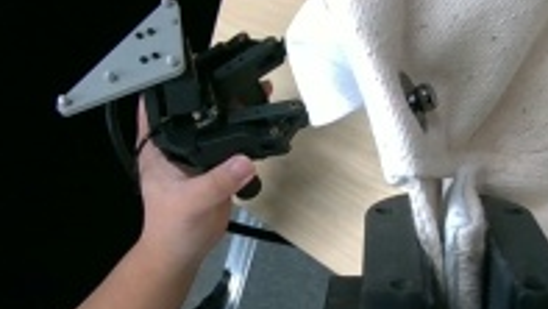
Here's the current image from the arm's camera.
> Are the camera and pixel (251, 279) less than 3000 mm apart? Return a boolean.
True
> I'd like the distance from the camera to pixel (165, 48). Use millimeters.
~367 mm.
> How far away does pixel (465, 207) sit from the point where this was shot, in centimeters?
~8.9 cm.
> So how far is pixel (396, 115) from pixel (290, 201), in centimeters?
~40.5 cm.
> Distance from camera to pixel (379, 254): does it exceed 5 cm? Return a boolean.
True
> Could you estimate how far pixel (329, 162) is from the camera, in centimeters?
~46.6 cm.
